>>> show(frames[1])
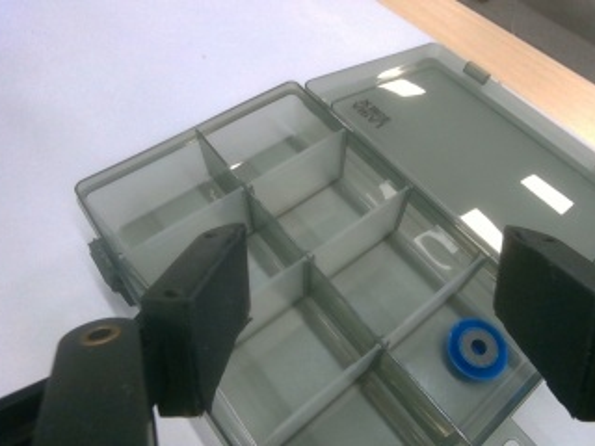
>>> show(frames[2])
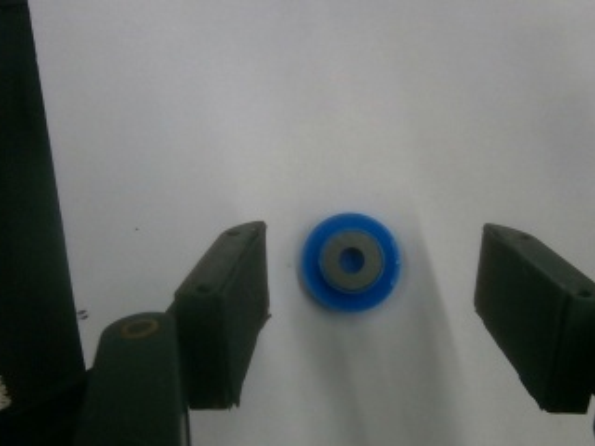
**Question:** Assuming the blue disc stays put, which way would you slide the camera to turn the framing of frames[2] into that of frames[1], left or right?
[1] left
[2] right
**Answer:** 1

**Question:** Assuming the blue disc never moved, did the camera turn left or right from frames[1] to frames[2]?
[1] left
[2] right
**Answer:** 2

